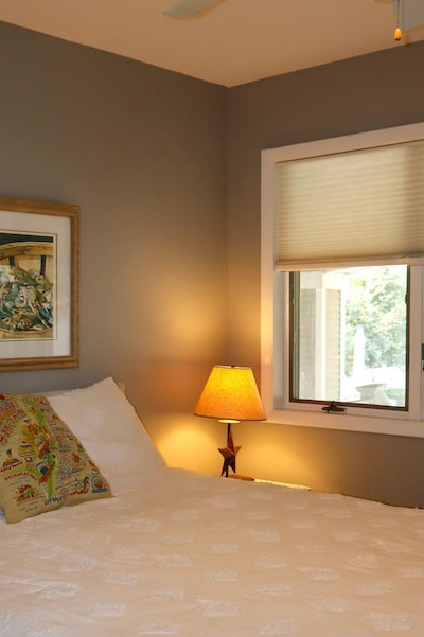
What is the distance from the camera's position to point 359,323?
4.02 meters

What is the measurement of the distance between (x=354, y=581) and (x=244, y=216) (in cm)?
265

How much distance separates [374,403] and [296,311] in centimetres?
67

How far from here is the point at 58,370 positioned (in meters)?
3.53

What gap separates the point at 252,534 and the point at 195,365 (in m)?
1.81

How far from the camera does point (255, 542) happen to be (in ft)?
7.85

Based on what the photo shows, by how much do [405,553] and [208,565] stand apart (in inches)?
22.2

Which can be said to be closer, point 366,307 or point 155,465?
point 155,465

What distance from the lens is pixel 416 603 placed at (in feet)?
6.03

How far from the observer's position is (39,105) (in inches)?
137

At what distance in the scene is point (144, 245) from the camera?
13.0 feet

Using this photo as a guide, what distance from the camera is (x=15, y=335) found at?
334 centimetres

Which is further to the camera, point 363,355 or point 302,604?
point 363,355

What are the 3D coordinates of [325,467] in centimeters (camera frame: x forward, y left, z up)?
(400, -56, -74)

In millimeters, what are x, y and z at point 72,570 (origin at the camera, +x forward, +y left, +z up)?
(2092, 367, -664)

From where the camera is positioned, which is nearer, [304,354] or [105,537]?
[105,537]

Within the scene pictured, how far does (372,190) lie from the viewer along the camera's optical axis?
12.7ft

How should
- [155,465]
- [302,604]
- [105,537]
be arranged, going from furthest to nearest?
[155,465], [105,537], [302,604]

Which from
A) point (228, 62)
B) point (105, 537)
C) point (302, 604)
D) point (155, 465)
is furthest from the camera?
point (228, 62)

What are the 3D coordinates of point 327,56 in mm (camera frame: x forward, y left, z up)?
(3914, -532, 1210)

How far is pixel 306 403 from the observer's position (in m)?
4.21

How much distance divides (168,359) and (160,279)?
1.32 feet

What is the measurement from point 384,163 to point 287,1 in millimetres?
961
